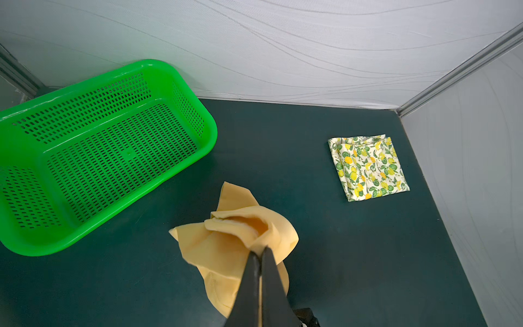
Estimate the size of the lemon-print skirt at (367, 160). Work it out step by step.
Physical size ≈ 18.1 cm
Edge pixels: (360, 136), (377, 196)
Size in pixels = √((377 - 360)² + (196 - 136)²) = 62 px
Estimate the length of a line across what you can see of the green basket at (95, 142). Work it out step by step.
Physical size ≈ 26.6 cm
Edge pixels: (70, 86), (119, 211)
Size in pixels = √((119 - 70)² + (211 - 86)²) = 134 px
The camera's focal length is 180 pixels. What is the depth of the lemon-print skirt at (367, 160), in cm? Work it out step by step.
Depth = focal length · physical size / size in pixels = 180 · 18.1 / 62 = 52.5 cm
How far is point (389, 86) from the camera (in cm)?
59.6
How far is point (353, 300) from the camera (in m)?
0.437
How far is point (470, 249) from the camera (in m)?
0.534
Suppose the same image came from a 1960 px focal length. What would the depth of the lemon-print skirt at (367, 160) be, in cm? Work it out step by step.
Depth = focal length · physical size / size in pixels = 1960 · 18.1 / 62 = 572.2 cm
